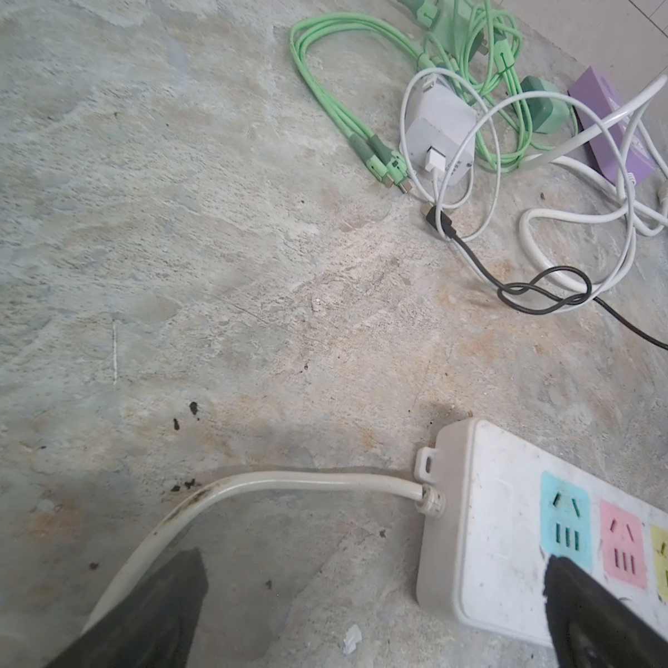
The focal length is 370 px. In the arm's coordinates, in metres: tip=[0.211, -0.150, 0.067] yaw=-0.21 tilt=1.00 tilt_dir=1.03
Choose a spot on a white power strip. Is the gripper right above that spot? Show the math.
White power strip: pixel (531, 509)
Spot straight below the gripper: (294, 565)
Error right in the picture: about 0.099 m
Error up in the picture: about 0.020 m
Picture right, in the arm's axes = (cos(yaw), sin(yaw)) = (cos(-0.21), sin(-0.21)) = (0.978, -0.208)
Picture up, in the arm's axes = (-sin(yaw), cos(yaw)) = (0.208, 0.978)
Move = error right * picture right + error up * picture up = 0.099 * (0.978, -0.208) + 0.020 * (0.208, 0.978) = (0.101, -0.001) m
Target = tip + move = (0.211, -0.150) + (0.101, -0.001) = (0.312, -0.151) m
Distance to move = sqrt(0.101^2 + (-0.001)^2) = 0.101 m
Lined up (within 0.02 m)? 0.101 >= 0.02, so no
